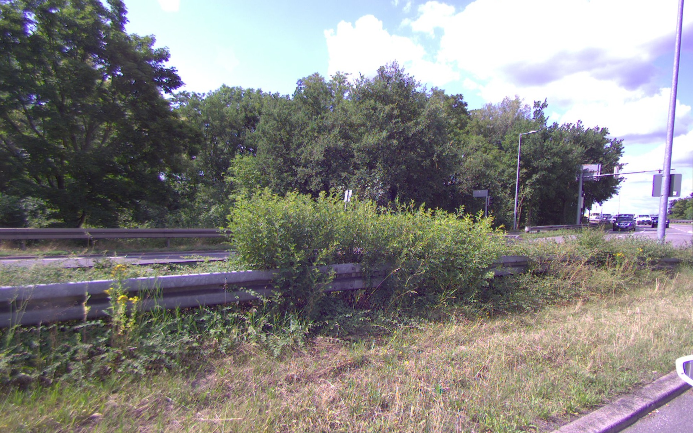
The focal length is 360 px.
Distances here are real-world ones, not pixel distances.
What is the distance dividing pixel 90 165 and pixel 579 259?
15559mm

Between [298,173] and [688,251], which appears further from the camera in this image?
[298,173]

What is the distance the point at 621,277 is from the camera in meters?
6.42

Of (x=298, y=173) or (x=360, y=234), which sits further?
(x=298, y=173)

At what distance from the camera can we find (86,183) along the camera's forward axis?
13.9m

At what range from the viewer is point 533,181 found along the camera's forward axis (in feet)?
111

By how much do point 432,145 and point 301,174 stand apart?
28.6 ft

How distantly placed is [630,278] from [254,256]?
281 inches

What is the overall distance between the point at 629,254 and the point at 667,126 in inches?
202

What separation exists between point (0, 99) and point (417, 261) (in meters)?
14.7

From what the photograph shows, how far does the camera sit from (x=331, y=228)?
4143 mm

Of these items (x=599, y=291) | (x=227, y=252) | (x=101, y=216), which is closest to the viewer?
(x=227, y=252)

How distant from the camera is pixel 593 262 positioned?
7.08 meters

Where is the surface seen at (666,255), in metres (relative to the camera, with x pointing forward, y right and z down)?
(9.48, 8.47, 0.94)

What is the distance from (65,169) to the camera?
44.1 ft

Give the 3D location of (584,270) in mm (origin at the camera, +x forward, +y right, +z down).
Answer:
(6147, 4073, 846)

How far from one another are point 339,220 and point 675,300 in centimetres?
585

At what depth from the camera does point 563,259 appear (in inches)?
250

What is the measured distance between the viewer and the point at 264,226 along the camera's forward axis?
369 cm

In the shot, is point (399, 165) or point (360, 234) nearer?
point (360, 234)

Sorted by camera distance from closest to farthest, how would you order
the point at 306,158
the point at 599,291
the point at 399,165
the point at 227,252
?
the point at 227,252 → the point at 599,291 → the point at 399,165 → the point at 306,158

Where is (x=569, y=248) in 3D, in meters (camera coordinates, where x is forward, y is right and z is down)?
(6.52, 4.04, 0.52)

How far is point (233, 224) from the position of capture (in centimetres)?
352
